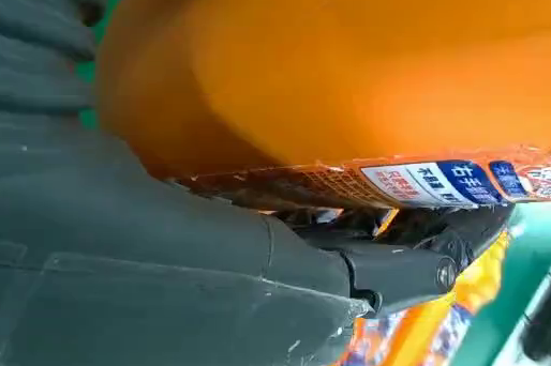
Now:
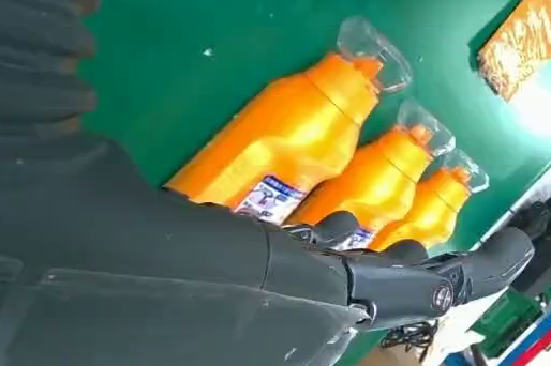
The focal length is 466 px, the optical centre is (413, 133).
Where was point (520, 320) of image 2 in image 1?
out of view
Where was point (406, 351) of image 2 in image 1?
out of view
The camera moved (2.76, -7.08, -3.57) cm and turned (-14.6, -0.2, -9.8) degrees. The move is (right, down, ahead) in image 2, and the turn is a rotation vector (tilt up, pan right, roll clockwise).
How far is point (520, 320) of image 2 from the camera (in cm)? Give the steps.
In image 1: out of view, so can't triangulate
Depth ≈ 245.5 cm
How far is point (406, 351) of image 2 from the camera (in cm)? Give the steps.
In image 1: out of view, so can't triangulate
Depth ≈ 88.3 cm
